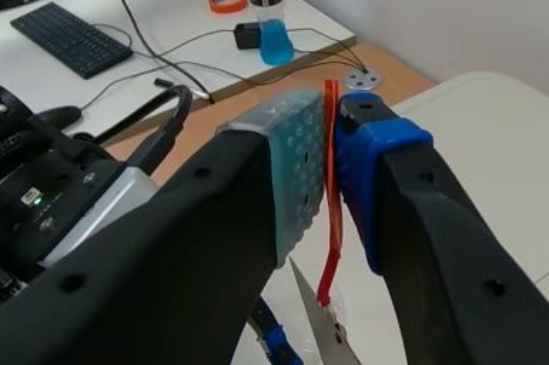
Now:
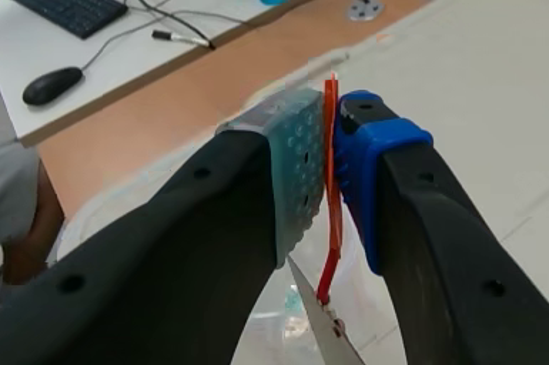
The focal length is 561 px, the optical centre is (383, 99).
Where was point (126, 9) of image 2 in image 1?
[131, 53]
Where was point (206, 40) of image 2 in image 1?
[206, 93]
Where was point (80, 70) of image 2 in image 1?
[79, 110]
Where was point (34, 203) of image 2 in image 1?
hidden
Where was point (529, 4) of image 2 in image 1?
[521, 101]
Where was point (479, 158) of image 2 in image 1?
hidden
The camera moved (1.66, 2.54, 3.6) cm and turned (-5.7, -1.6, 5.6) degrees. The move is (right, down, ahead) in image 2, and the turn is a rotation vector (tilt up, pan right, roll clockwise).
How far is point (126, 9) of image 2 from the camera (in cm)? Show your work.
Same point in image 1: (131, 53)
Lens distortion: small
Corrected for the turn = (131, 53) rotated by (5.7, 1.6, -5.6) degrees = (141, 21)
Parallax in x = 141 - 126 = 15 px
Pixels from centre = 141 - 383 = -242 px
Depth = (focal length × move right - pixels from centre × move ahead) / parallax = (561 × 1.66 - (-242) × 3.6) / 15 = (931.26 - (-871.2)) / 15 = 1802.46 / 15 = 120.2 cm
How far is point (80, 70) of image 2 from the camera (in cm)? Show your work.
Same point in image 1: (79, 110)
Lens distortion: small
Corrected for the turn = (79, 110) rotated by (5.7, 1.6, -5.6) degrees = (99, 83)
Parallax in x = 99 - 80 = 19 px
Pixels from centre = 99 - 383 = -284 px
Depth = (focal length × move right - pixels from centre × move ahead) / parallax = (561 × 1.66 - (-284) × 3.6) / 19 = (931.26 - (-1022.4)) / 19 = 1953.66 / 19 = 102.8 cm
